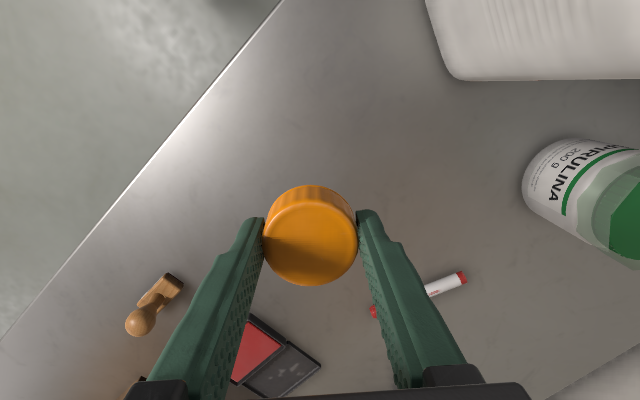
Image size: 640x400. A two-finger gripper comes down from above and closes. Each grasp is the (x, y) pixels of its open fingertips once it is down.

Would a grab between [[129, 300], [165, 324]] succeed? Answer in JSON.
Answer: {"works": true}

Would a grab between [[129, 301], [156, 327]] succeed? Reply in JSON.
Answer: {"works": true}

